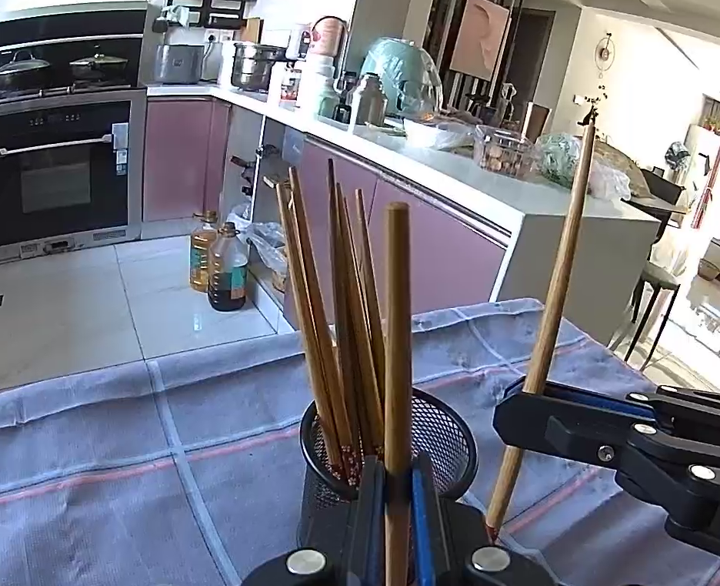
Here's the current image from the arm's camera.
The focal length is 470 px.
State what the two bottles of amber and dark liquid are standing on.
The two bottles are standing on the tiled floor.
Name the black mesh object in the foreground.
A wire mesh cup
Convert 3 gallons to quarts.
3 gallons is equal to 12 quarts.
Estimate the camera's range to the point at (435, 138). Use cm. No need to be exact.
around 112 cm
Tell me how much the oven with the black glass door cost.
Can't tell from the photo
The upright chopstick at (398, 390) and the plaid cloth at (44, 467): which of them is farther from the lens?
the plaid cloth
